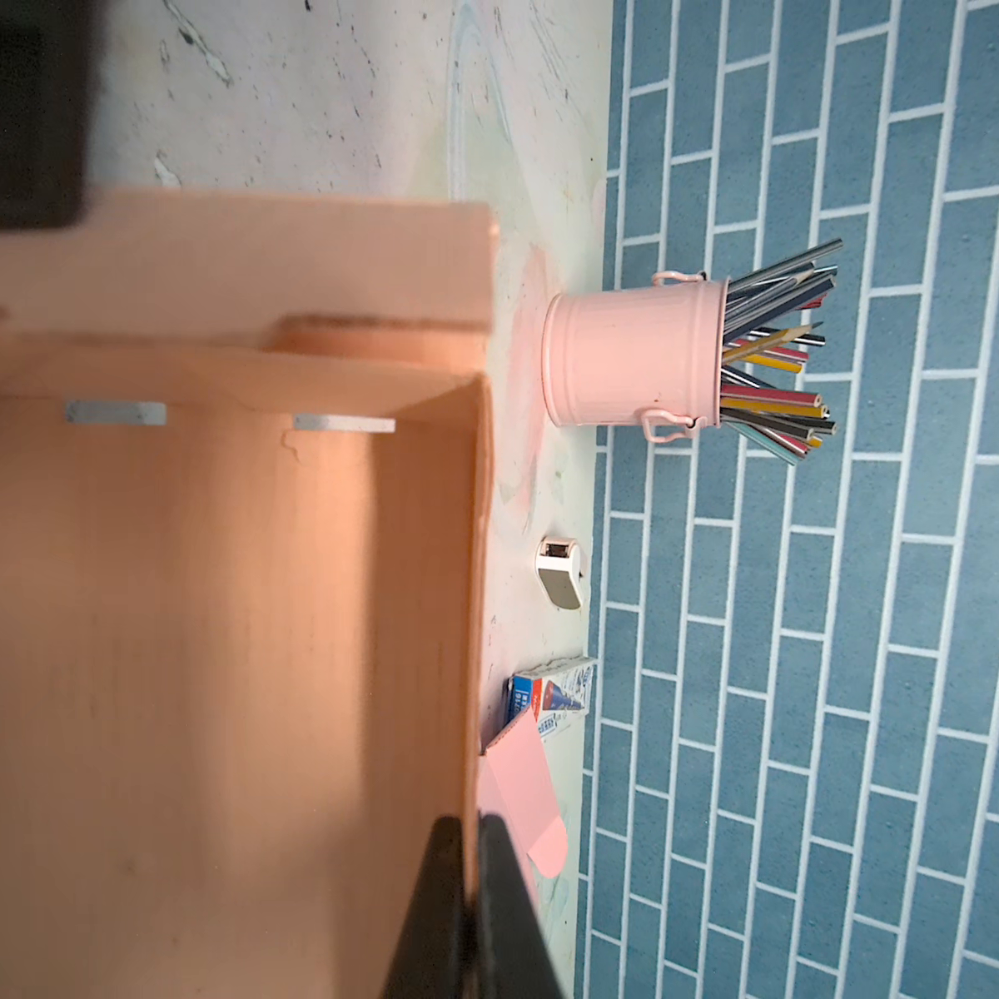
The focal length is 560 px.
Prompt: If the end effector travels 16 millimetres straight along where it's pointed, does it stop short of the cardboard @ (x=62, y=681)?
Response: Yes

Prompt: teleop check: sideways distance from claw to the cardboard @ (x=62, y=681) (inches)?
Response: left 3.3

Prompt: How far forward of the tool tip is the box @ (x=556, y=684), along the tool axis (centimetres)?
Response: 27.6

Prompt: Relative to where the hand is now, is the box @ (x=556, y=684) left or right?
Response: right

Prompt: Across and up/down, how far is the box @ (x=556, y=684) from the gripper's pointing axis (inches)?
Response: right 3.1; down 8.5

